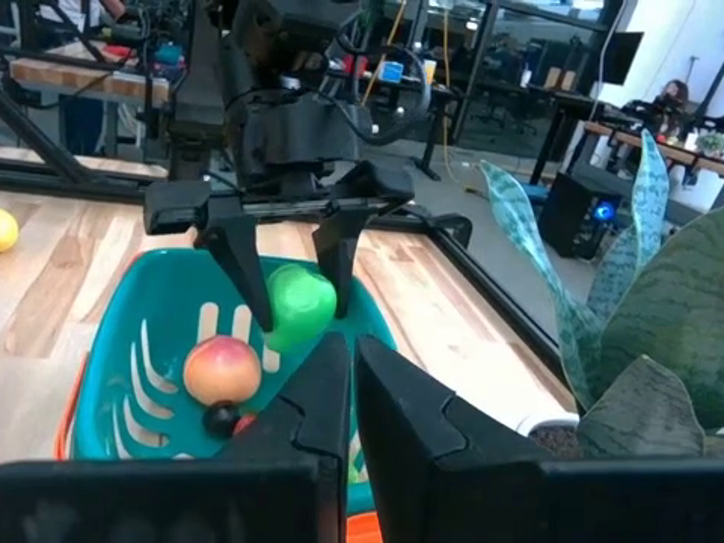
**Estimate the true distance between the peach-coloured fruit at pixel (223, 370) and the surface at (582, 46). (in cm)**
Approx. 443.6 centimeters.

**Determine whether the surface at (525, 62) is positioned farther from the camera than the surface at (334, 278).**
Yep.

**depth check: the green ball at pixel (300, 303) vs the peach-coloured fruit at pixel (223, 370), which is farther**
The peach-coloured fruit.

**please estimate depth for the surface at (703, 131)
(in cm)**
Approx. 334.6 centimeters.

